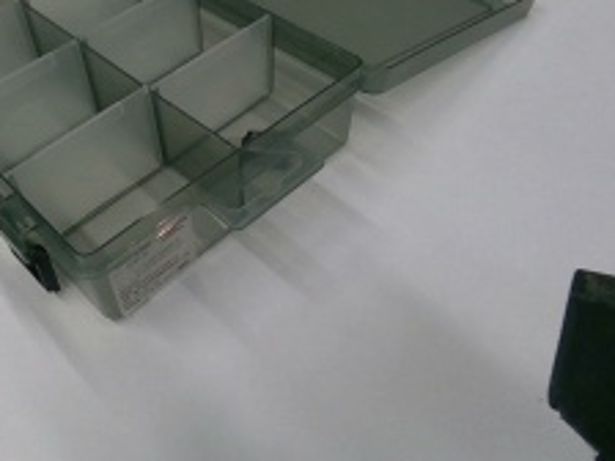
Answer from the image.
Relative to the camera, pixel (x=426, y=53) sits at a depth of 28.5 cm.
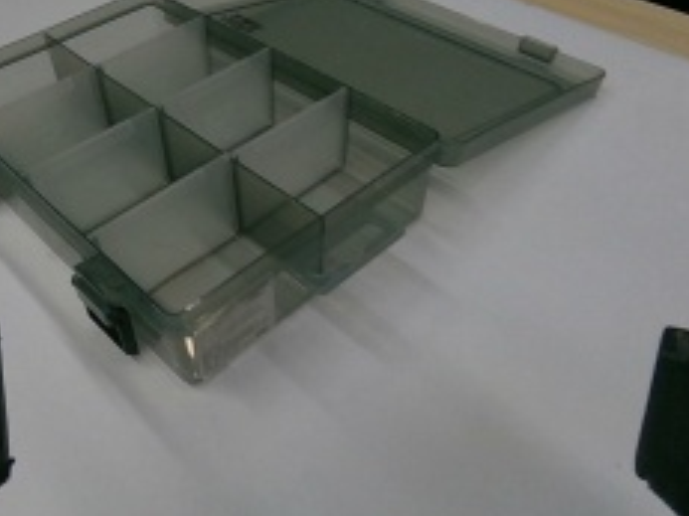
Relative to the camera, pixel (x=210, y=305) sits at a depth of 19.7 cm.
